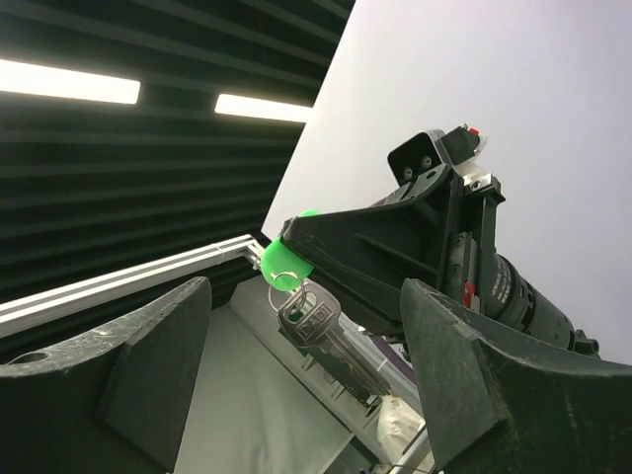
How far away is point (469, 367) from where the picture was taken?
0.09 metres

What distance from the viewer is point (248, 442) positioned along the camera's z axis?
8.710 feet

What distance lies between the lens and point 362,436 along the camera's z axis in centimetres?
286.8

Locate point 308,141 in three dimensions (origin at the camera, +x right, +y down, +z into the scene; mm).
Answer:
(-11, -187, 773)

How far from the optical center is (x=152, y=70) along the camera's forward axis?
6.403ft

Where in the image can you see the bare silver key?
[331, 331]

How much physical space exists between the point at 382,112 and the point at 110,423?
0.66 metres

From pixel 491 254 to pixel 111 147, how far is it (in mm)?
2353

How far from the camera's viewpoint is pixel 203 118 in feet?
8.12

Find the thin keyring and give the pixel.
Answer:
(287, 286)

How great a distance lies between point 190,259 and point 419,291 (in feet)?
2.13

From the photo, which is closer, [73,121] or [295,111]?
[73,121]

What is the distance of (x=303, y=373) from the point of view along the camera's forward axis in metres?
3.14

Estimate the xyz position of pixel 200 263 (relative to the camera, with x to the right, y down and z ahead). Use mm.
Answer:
(-214, 52, 737)

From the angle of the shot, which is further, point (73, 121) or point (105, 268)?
point (105, 268)

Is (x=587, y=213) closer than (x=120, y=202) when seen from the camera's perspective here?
Yes

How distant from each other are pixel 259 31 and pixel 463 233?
7.979ft

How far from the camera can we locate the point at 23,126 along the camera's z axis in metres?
1.76

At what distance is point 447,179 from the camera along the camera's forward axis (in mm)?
229
